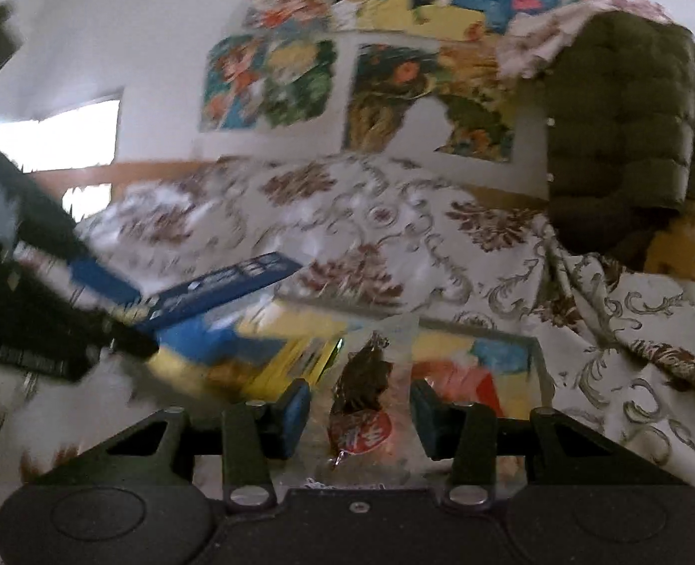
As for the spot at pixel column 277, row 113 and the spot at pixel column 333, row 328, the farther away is the spot at pixel column 277, row 113.
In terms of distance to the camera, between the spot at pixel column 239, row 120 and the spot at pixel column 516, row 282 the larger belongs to the spot at pixel column 239, row 120.
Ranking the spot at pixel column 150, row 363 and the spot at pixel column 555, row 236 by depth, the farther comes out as the spot at pixel column 555, row 236.
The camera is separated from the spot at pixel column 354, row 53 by 1044 mm.
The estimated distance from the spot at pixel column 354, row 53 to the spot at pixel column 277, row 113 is 326 mm.
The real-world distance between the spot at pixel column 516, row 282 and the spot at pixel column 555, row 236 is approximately 221 mm.
